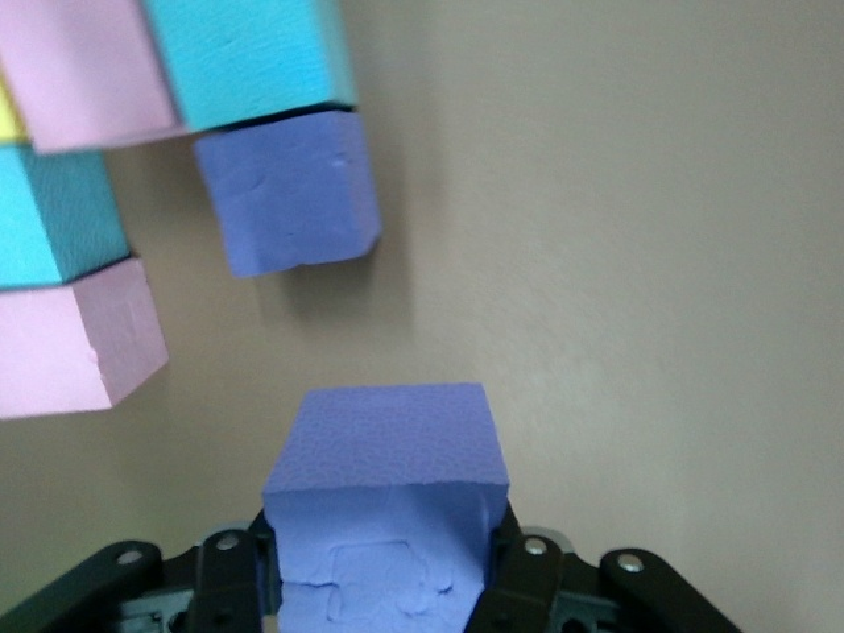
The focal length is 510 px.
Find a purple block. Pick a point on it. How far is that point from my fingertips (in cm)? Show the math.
Where the fingertips would meet: pixel (393, 515), depth ≈ 16.4 cm
Purple block: pixel (288, 181), depth ≈ 20.8 cm
Forward = object depth − fingertip depth = 20.8 − 16.4 = 4.4 cm
Right of the fingertips ≈ -4.6 cm
Down from the fingertips ≈ -12.0 cm
Total distance = √(forward² + right² + down²) = √(4.4² + (-4.6)² + (-12.0)²) = 13.6 cm
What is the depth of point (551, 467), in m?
0.32
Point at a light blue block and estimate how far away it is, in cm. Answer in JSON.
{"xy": [244, 60], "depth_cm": 18.9}
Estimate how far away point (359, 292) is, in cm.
28.1
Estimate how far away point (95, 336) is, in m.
0.23
